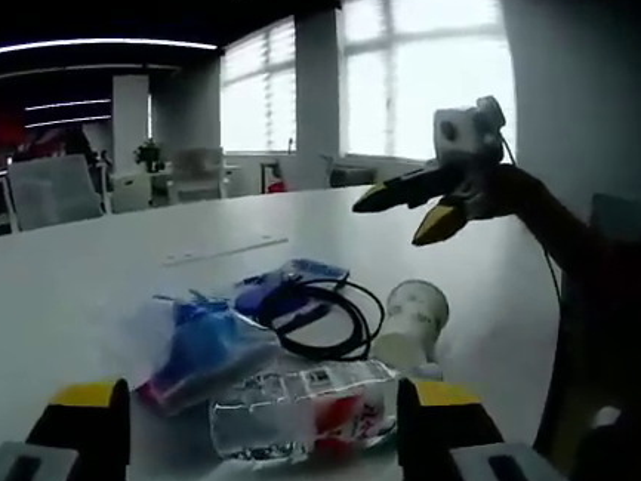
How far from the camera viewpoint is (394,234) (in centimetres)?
77.7

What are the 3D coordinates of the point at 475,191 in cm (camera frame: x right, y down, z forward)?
(17.2, -5.2, 31.2)

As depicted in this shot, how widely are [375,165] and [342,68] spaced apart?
42.77 inches

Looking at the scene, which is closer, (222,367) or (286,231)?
(222,367)

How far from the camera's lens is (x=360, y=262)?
582 millimetres

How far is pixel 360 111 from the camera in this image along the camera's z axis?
293.6 cm

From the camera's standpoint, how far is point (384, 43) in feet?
8.34

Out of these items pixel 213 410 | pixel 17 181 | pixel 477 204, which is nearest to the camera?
pixel 213 410

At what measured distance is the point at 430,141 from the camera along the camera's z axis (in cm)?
250.1

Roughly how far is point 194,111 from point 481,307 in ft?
18.87

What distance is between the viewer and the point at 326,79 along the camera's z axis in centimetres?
304.0

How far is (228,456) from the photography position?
165mm

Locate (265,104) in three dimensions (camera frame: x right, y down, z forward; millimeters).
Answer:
(-690, -1825, 3879)

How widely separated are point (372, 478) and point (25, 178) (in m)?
1.54

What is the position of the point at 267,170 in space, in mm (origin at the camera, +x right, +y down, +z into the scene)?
(-586, -777, 3412)

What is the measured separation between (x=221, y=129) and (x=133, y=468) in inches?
200.99

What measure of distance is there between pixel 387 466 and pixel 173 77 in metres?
6.78

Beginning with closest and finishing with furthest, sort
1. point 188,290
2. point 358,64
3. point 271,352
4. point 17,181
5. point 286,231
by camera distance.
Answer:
point 271,352
point 188,290
point 286,231
point 17,181
point 358,64

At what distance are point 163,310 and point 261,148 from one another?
13.706 ft

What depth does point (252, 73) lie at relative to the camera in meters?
3.94

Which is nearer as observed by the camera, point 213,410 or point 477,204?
point 213,410

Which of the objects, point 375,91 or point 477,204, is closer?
point 477,204

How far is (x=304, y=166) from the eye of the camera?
2.17 metres
